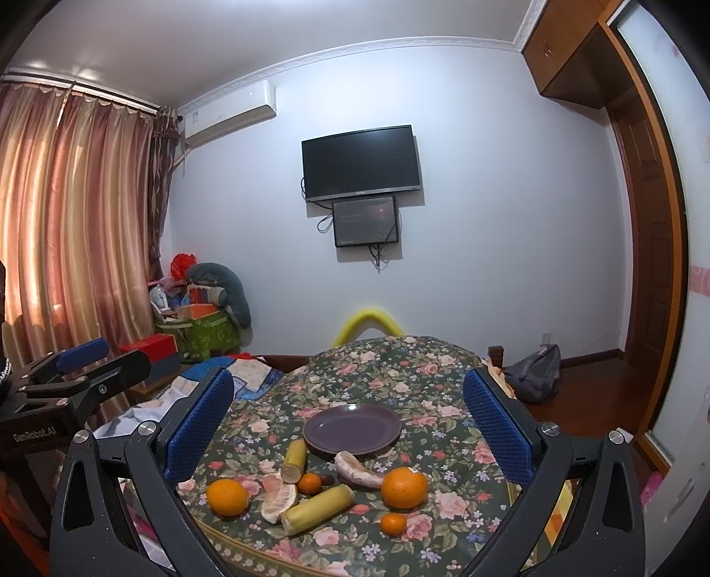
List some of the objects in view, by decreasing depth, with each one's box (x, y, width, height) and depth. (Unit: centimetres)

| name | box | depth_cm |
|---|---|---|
| green storage bag | [155, 310, 85, 52] | 170.7 |
| white air conditioner | [185, 80, 91, 68] | 156.9 |
| black television | [302, 125, 119, 77] | 154.6 |
| gray bag | [503, 345, 58, 58] | 121.9 |
| purple plate | [303, 404, 98, 52] | 51.5 |
| peeled pomelo segment | [335, 451, 49, 38] | 36.2 |
| peeled pomelo segment | [261, 473, 23, 20] | 34.6 |
| sugarcane piece | [280, 439, 27, 45] | 34.5 |
| orange fruit | [297, 473, 25, 22] | 33.9 |
| peeled pomelo segment | [261, 481, 37, 43] | 29.6 |
| orange fruit | [380, 467, 48, 42] | 29.5 |
| orange fruit | [206, 478, 43, 39] | 27.5 |
| sugarcane piece | [280, 484, 75, 52] | 26.8 |
| orange fruit | [379, 513, 27, 23] | 24.7 |

